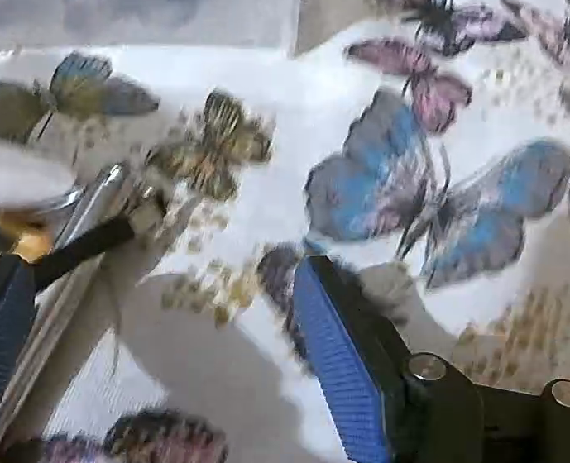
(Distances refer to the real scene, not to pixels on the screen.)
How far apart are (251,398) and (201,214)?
0.200 feet

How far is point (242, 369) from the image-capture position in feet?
0.44

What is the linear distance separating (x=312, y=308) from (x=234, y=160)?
75mm

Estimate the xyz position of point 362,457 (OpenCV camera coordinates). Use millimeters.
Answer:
(15, 39, 82)

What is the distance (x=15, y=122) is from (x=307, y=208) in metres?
0.12

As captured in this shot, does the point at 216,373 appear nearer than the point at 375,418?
No

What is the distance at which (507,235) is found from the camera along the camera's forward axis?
0.14 metres

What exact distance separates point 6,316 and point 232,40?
154mm

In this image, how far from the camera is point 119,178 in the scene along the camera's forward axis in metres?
0.16

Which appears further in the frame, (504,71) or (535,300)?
(504,71)

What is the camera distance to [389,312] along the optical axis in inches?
5.70

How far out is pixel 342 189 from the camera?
17.0 cm

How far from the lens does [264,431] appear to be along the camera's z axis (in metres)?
0.12

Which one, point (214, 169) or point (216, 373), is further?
point (214, 169)

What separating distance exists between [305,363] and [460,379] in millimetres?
58

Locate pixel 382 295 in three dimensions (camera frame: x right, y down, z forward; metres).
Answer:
(0.029, 0.019, 0.149)

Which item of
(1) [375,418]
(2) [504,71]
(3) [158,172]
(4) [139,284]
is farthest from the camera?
(2) [504,71]

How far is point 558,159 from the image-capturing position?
15.4 cm

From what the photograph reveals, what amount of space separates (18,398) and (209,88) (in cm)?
13.1

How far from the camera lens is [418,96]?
0.20 metres

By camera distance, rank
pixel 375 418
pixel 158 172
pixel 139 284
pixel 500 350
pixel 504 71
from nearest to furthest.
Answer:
pixel 375 418 → pixel 500 350 → pixel 139 284 → pixel 158 172 → pixel 504 71

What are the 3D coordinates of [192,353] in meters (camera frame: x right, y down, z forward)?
(-0.024, 0.033, 0.135)

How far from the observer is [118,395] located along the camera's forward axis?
12.6cm
